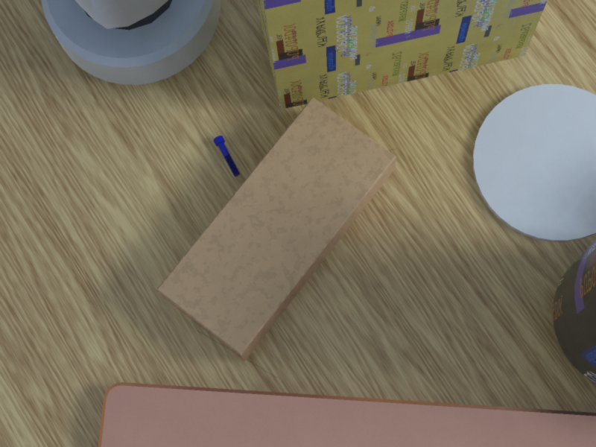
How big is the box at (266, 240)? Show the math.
True span ≈ 14.2 cm
Edge pixels: (200, 325), (355, 127)
Span in pixels = √((355 − 200)² + (325 − 127)²) = 251 px
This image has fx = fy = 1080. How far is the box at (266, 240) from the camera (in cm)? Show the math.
Depth = focal length × true span ÷ span in pixels = 1080 × 14.2 ÷ 251 = 61.1 cm
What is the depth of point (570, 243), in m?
0.62
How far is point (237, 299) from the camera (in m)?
0.59
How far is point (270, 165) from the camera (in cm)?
60.9
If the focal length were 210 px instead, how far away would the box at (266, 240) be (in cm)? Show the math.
Depth = focal length × true span ÷ span in pixels = 210 × 14.2 ÷ 251 = 11.9 cm
